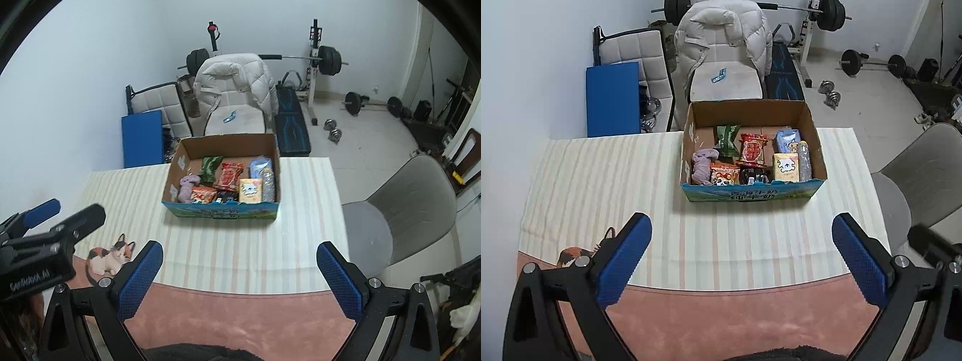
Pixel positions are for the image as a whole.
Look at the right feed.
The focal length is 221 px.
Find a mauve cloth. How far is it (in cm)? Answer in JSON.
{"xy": [702, 165], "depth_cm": 55.0}
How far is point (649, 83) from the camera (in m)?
1.10
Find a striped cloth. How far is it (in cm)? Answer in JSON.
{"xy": [595, 193], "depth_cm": 54.0}
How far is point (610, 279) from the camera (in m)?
0.07
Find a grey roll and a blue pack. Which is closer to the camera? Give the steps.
Grey roll: at (804, 160), depth ≈ 53.8 cm
Blue pack: at (787, 139), depth ≈ 61.6 cm
Depths: 53.8 < 61.6
Answer: grey roll
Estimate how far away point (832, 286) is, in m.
0.42
